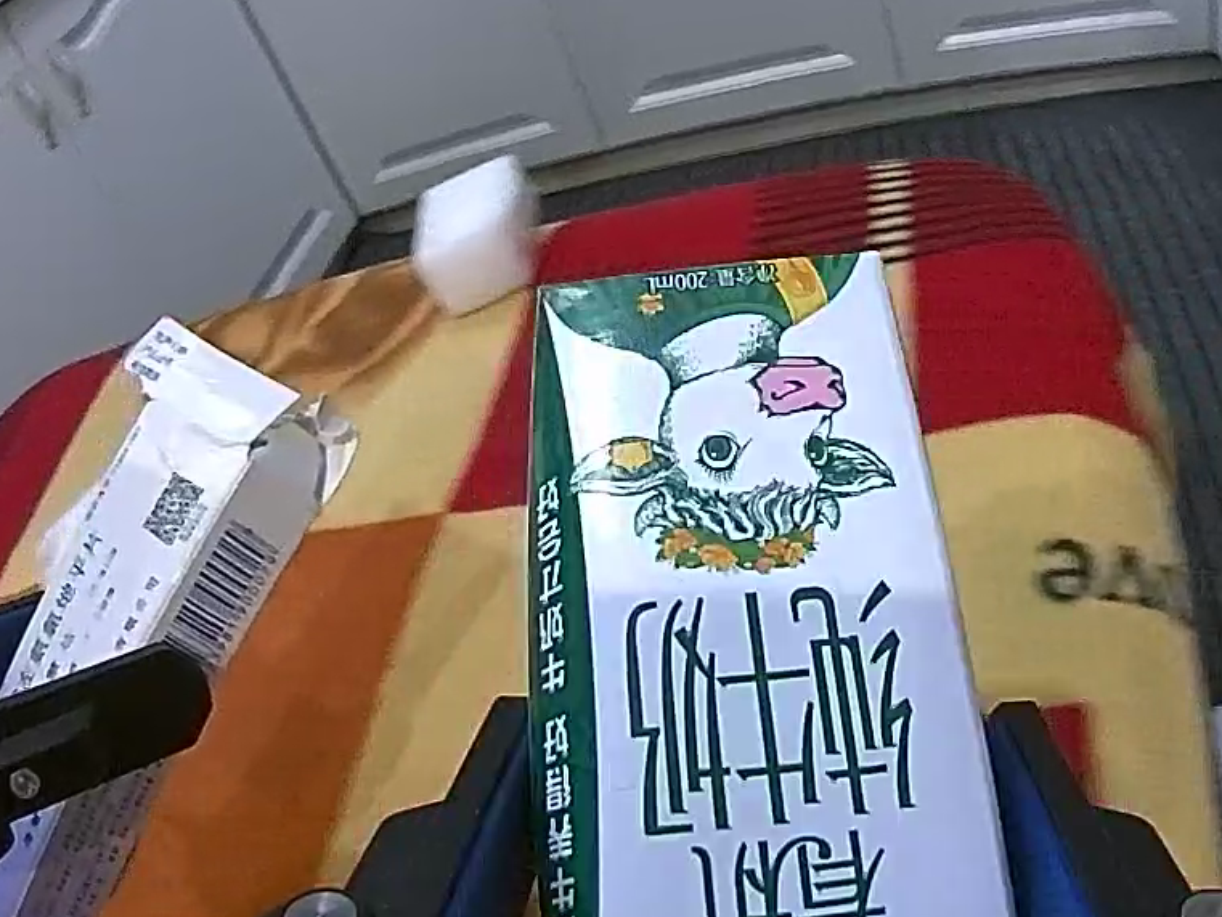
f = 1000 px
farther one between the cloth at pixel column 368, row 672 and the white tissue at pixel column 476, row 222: The white tissue
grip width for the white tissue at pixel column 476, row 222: 5 centimeters
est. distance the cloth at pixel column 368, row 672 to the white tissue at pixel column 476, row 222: 17 centimeters
